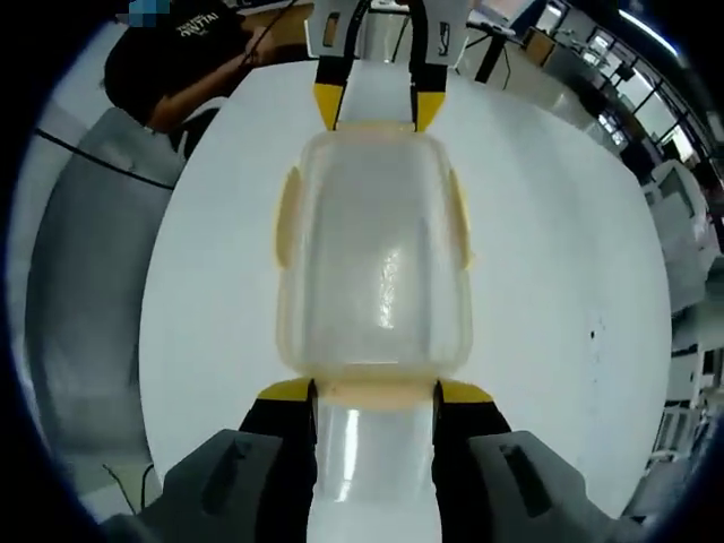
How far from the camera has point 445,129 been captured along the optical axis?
11.08 inches

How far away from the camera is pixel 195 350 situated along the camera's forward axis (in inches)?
7.34

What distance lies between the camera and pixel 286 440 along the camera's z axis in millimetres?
61

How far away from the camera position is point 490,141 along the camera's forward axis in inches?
11.21

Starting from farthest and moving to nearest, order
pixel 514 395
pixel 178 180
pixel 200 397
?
1. pixel 178 180
2. pixel 514 395
3. pixel 200 397

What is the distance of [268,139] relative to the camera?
0.257 metres

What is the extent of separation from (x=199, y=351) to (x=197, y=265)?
91mm

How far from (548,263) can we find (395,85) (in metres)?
0.358

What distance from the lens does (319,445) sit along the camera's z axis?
0.576 ft

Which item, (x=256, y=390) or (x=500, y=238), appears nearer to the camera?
(x=256, y=390)

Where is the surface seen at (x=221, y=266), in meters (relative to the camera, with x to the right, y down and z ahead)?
(-0.153, -0.009, 0.211)

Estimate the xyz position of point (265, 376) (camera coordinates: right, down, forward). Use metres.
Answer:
(-0.096, 0.091, 0.189)

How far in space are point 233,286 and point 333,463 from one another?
0.640 ft

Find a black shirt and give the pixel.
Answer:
(175, 57)

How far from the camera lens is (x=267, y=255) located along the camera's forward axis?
217 mm

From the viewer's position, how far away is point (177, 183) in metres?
0.234

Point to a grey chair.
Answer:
(85, 283)

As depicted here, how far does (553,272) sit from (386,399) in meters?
0.265

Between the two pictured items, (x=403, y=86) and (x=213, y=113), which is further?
(x=213, y=113)
